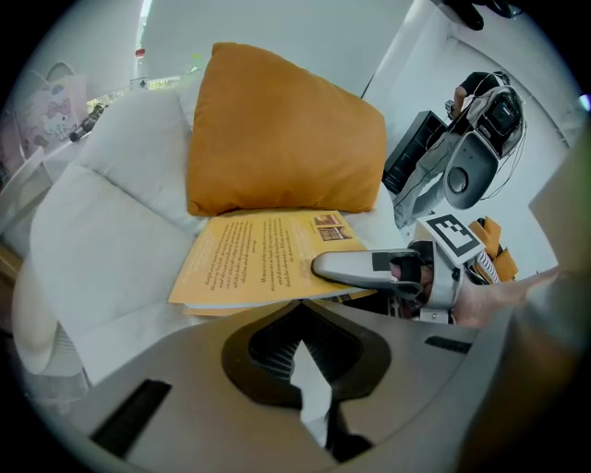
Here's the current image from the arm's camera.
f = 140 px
Question: Please tell me the depth of the orange pillow near (278, 130) as seen from the camera. (in mm) Leave out the unit.
Answer: 208

Question: Which is at a greater distance from the camera, the book near (259, 263) or the spot at (340, 156)?
Answer: spot at (340, 156)

Question: Estimate depth: the spot at (352, 319). (in mm) Leave out the unit.
Answer: 70

Question: Quick one: depth of the spot at (319, 292), in mm? Leave out the unit.
Answer: 131

